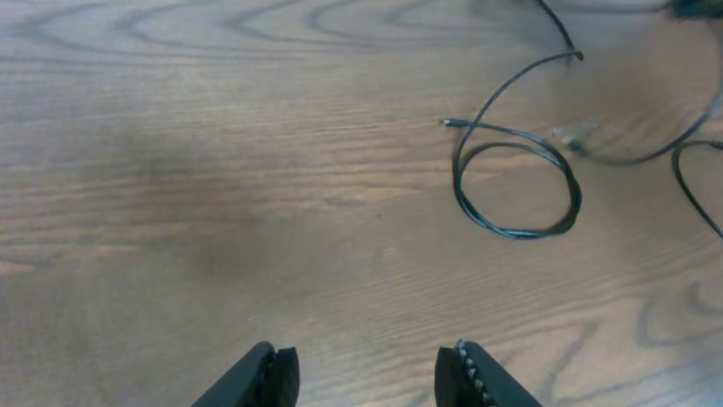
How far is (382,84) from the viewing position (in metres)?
0.53

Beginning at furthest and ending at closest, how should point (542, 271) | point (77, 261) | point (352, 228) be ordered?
point (542, 271)
point (352, 228)
point (77, 261)

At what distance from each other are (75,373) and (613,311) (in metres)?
0.49

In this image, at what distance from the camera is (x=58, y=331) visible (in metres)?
0.33

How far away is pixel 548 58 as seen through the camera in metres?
0.63

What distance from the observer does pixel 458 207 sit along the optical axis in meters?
0.47

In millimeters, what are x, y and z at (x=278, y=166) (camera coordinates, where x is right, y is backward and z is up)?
(-82, -442, 37)

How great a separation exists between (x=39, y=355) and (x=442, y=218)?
0.36 m

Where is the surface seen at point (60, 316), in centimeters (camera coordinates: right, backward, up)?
(-22.7, -33.7, -8.5)

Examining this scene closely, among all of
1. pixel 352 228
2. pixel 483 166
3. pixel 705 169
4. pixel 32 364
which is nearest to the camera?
pixel 32 364

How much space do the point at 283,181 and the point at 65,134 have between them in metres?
0.20

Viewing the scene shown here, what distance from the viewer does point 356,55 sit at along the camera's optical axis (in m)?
0.54

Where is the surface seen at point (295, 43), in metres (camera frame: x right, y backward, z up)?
(-0.076, -0.522, 0.186)

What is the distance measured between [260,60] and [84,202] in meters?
0.23

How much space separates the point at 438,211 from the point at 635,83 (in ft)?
1.38

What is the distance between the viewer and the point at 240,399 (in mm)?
72

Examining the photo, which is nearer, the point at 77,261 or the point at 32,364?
the point at 32,364

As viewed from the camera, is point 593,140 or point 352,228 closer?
point 352,228

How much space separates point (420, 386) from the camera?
0.38 metres

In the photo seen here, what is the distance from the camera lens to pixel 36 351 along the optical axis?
1.061 ft

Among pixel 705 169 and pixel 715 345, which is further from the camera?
pixel 705 169

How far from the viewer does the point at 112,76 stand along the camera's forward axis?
1.454ft

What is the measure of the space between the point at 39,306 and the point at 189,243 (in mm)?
115
